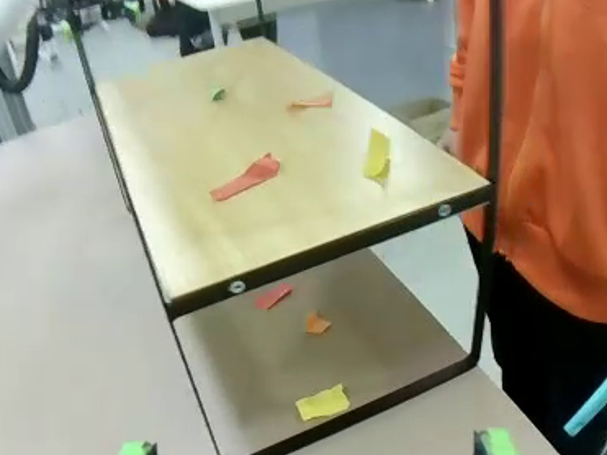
(1) i need the depth for the point at x=547, y=54
[a] 21.1in
[b] 52.9in
[c] 33.4in
Solution: a
(2) Length of the straight line joining the point at x=228, y=426 and the point at x=0, y=236?
[a] 8.6in
[b] 36.9in
[c] 17.9in
Solution: c
(3) Which is farther out, the point at x=10, y=123 or the point at x=0, y=236?
[a] the point at x=10, y=123
[b] the point at x=0, y=236
Solution: a
(4) Is the point at x=90, y=211 less than 55in out from the lens?
[a] No
[b] Yes
Solution: b
(5) Distance of the point at x=228, y=426 from camera < 40in?
[a] No
[b] Yes
Solution: b
(6) Tell me how far it is between the point at x=13, y=269 and the point at x=10, y=123.
[a] 70.1in
[b] 42.5in
Solution: a
(7) Say the depth of the point at x=13, y=269.
[a] 39.1in
[b] 15.4in
[c] 62.3in
[d] 24.6in
Solution: d
